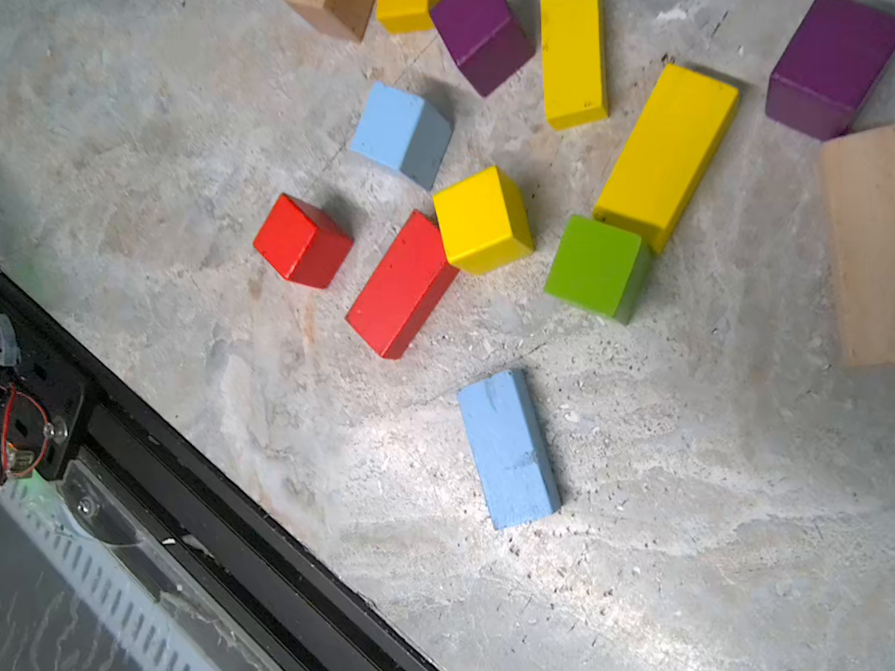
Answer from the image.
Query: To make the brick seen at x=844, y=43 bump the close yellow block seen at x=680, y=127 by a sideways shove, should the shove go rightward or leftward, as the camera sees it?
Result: leftward
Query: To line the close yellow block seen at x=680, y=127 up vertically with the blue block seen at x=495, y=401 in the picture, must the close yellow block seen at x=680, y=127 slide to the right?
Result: no
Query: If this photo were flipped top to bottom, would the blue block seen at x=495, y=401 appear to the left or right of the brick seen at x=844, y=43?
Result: left
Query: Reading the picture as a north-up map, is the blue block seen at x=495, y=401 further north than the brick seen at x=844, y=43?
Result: no
